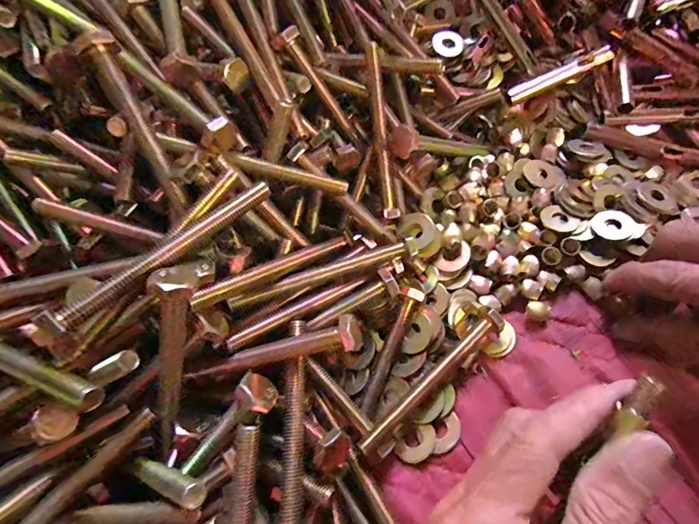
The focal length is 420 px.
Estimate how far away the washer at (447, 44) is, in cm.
32.3
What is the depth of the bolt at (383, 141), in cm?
25.8
